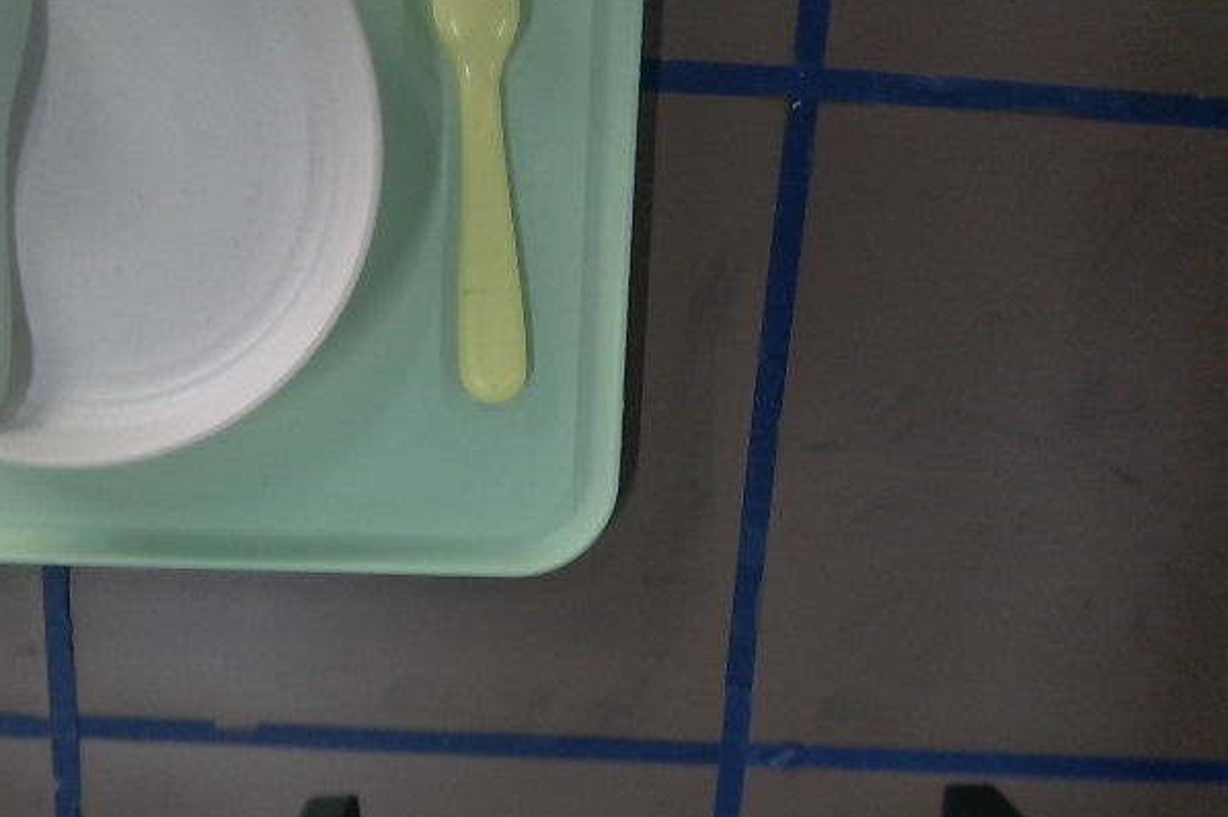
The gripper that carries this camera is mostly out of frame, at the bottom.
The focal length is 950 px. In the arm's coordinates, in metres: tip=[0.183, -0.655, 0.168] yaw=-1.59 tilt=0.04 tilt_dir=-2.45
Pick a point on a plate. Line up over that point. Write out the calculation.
Plate: pixel (198, 142)
Where the gripper would land: (600, 568)
Offset right in the picture ≈ -0.124 m
Offset up in the picture ≈ 0.143 m
Picture right, in the arm's axes = (cos(yaw), sin(yaw)) = (cos(-1.59), sin(-1.59)) = (-0.019, -1.000)
Picture up, in the arm's axes = (-sin(yaw), cos(yaw)) = (1.000, -0.019)
Move = offset right · picture right + offset up · picture up = -0.124 · (-0.019, -1.000) + 0.143 · (1.000, -0.019) = (0.145, 0.121) m
Goal = tip + move = (0.183, -0.655) + (0.145, 0.121) = (0.328, -0.534) m
Length of the move = √(0.145² + 0.121²) = 0.189 m
Lined up before moving (within 0.02 m)? 0.189 ≥ 0.02, so no
